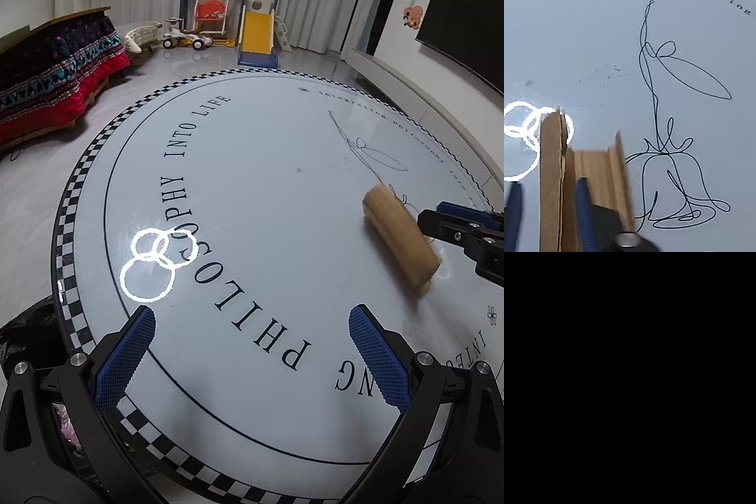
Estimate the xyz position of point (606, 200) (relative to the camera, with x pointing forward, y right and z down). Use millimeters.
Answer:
(155, -12, 43)

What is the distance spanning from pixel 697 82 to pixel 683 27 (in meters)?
0.10

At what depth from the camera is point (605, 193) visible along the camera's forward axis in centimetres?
15.8

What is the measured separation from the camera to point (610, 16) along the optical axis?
13.03 inches

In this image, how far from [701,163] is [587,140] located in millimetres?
102

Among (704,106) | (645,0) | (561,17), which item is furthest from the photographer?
(645,0)

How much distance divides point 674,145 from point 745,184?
0.08 metres

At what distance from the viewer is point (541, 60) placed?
270 millimetres

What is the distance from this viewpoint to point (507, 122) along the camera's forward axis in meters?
0.22

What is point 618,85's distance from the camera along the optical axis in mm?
268

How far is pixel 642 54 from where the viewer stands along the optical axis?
300mm

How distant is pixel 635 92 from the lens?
0.877 ft

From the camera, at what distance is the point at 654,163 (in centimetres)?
23.0

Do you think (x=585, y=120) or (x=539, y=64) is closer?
(x=585, y=120)

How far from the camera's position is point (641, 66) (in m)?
0.29

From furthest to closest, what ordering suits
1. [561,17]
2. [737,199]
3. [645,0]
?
[645,0], [561,17], [737,199]

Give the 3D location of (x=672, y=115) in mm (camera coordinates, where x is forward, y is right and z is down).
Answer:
(260, 41, -9)

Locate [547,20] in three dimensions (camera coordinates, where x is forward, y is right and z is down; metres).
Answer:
(0.308, -0.096, -0.130)

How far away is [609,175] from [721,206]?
0.11m

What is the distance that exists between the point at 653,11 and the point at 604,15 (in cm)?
7.0

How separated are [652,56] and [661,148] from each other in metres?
0.11

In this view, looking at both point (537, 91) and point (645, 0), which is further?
point (645, 0)

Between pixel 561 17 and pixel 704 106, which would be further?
pixel 561 17
